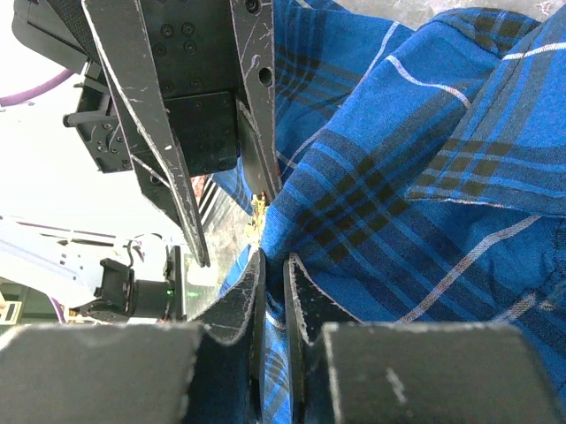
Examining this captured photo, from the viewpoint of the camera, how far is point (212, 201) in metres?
0.528

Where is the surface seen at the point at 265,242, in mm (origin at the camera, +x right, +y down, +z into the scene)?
(-7, 12, 147)

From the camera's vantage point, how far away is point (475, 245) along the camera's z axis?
15.1 cm

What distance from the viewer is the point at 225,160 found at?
0.215m

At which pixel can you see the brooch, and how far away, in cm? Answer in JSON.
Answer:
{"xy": [258, 208], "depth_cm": 17.2}

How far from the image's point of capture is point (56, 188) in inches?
29.93

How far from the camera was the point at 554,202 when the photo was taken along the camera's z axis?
0.117m

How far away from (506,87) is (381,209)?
77mm

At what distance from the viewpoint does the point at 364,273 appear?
6.26 inches

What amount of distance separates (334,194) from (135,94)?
0.320 ft

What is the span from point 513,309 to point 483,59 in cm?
12.7

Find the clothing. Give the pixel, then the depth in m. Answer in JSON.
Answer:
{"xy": [398, 176], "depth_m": 0.160}

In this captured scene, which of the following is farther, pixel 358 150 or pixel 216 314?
pixel 358 150

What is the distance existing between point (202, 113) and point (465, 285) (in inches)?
6.25

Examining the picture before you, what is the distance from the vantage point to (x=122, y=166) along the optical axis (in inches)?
11.86

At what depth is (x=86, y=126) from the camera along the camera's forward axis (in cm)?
27.1

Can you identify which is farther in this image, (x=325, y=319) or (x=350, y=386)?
(x=325, y=319)

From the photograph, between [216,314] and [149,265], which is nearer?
[216,314]

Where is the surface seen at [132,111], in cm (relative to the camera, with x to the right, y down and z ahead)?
(-6.6, -4.5, 15.2)
